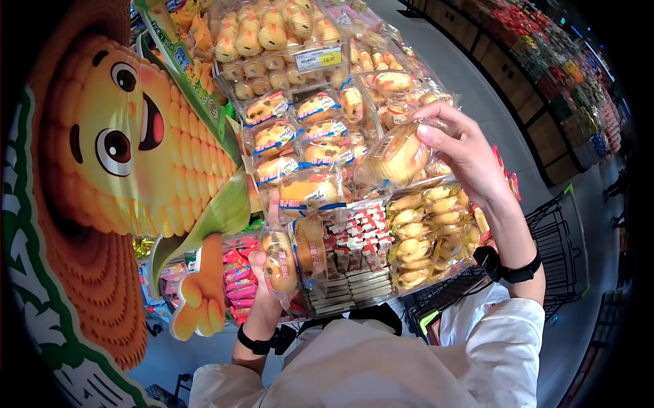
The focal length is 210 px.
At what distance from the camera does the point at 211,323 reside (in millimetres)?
138

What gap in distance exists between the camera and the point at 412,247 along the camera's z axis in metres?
0.414

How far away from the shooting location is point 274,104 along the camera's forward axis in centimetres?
31.7

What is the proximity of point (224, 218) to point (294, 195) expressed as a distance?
8.8 cm

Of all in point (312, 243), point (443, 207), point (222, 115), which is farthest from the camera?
point (443, 207)

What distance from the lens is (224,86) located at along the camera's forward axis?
0.301m

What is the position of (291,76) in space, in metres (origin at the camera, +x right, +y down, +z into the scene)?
(-0.056, -0.240, 0.335)

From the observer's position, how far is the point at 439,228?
399 mm

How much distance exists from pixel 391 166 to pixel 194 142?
19.6 centimetres

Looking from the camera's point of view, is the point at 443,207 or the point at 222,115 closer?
the point at 222,115

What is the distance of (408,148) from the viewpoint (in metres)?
0.167

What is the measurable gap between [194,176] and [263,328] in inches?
10.36

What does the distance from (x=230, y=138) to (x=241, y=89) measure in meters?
0.116

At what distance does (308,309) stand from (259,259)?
343mm

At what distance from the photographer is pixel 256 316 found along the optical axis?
0.298m

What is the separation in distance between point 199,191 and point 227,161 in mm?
98

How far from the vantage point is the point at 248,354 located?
28.2 centimetres

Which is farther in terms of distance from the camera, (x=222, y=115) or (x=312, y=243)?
(x=222, y=115)

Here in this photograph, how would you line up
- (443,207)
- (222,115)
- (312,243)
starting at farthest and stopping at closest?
(443,207) → (222,115) → (312,243)

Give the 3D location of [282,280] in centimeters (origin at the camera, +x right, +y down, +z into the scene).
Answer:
(-4.4, 8.6, 22.5)

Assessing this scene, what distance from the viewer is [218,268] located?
7.14 inches

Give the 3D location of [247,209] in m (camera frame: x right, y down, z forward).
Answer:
(-0.112, 0.007, 0.302)
